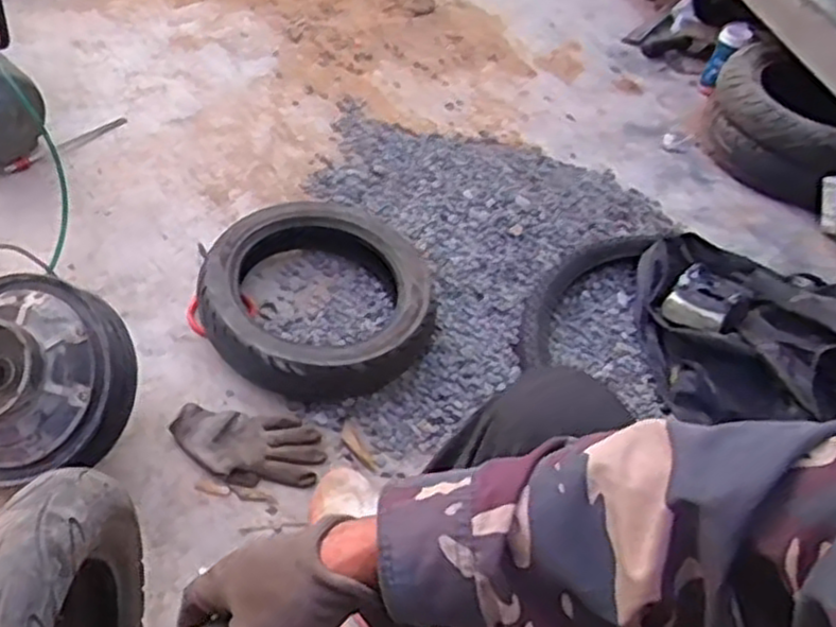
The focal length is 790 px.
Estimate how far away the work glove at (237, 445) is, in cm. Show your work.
Opposite edges: (170, 434), (325, 453)
True size ≈ 21.8 cm
Apparent size = √((325 − 170)² + (453 − 434)²) = 156 px
Distance from the camera = focal length × true size ÷ apparent size = 790 × 21.8 ÷ 156 = 110.4 cm
